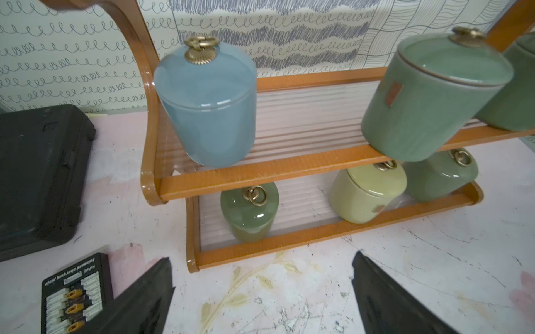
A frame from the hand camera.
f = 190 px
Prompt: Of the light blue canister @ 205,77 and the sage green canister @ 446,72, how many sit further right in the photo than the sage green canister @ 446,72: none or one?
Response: none

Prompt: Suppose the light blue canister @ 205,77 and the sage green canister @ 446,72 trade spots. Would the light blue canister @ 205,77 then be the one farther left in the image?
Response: no

